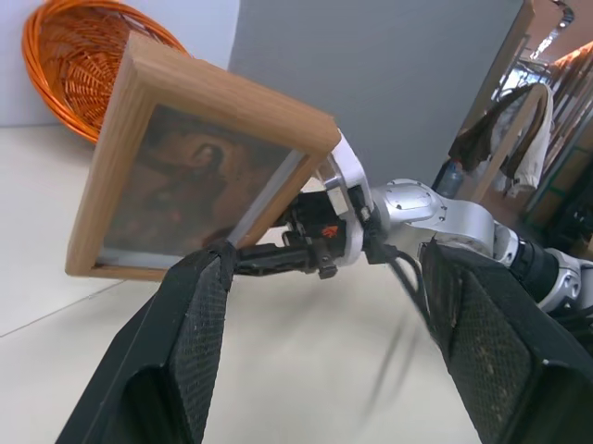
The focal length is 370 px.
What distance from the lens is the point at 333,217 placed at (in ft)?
0.87

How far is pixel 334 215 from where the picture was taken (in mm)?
264

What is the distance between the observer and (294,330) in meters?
0.35

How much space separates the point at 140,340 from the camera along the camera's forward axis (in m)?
0.06

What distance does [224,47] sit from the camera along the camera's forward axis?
2.569 ft

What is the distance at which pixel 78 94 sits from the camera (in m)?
0.51

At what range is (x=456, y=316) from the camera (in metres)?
0.08

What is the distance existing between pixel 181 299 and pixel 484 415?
63 mm

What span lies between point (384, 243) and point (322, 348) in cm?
12.3

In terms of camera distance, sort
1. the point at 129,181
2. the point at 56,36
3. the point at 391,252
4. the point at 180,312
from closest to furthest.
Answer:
the point at 180,312 < the point at 129,181 < the point at 391,252 < the point at 56,36

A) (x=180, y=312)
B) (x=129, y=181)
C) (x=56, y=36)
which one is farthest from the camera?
(x=56, y=36)

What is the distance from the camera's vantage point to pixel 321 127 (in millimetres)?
204

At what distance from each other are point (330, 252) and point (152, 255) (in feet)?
0.41

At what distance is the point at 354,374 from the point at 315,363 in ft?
0.12

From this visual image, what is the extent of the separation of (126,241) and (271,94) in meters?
0.13

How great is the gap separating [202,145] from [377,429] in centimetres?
25.3

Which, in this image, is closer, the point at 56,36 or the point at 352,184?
the point at 352,184

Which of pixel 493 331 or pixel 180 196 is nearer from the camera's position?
pixel 493 331

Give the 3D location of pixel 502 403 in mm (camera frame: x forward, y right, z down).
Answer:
(65, 37, 32)

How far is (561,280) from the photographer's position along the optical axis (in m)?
0.31

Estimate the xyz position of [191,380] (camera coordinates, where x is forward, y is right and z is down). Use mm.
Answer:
(66, -19, 29)

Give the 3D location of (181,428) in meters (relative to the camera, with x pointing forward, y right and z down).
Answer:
(0.063, -0.020, 0.036)

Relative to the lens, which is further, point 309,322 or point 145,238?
point 309,322
